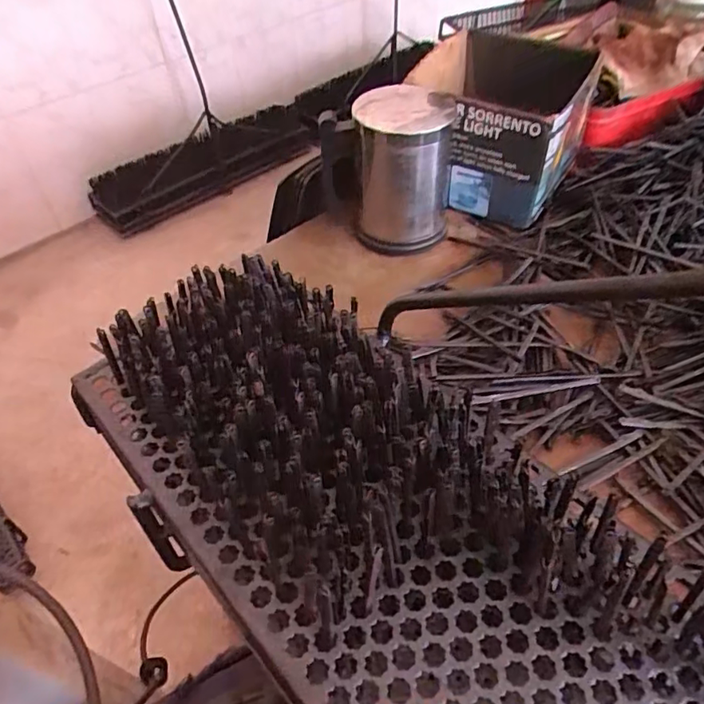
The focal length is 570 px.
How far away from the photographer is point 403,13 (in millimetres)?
1580

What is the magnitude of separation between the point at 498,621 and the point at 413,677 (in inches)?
1.49

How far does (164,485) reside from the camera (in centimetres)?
26.3

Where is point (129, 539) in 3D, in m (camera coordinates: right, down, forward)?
(-0.370, 0.313, 0.953)

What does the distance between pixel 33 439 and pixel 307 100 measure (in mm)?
1201

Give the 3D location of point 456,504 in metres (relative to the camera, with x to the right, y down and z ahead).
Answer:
(0.045, 0.065, 0.246)

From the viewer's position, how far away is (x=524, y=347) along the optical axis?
1.300ft

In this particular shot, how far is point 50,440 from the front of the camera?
43.75 inches

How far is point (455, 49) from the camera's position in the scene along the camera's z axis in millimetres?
538

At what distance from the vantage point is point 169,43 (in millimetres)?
1390

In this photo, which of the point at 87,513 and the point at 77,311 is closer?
the point at 87,513

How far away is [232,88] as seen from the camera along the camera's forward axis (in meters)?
1.77

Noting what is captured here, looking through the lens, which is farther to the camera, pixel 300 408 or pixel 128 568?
pixel 128 568

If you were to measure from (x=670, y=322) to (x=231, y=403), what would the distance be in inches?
13.21

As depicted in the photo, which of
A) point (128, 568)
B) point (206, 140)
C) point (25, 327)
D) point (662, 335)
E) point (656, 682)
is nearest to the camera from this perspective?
point (656, 682)

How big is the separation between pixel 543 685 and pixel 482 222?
1.326ft

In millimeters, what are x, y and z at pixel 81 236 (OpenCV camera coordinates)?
(-685, -291, 1448)

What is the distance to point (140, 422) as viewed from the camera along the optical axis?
291 millimetres

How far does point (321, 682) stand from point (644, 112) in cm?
57.6

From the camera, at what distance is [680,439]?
35.1cm

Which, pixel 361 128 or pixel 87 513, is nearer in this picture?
pixel 361 128

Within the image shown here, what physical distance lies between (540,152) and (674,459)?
0.25 metres

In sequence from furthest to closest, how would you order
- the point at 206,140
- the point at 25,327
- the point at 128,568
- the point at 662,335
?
the point at 206,140, the point at 25,327, the point at 128,568, the point at 662,335
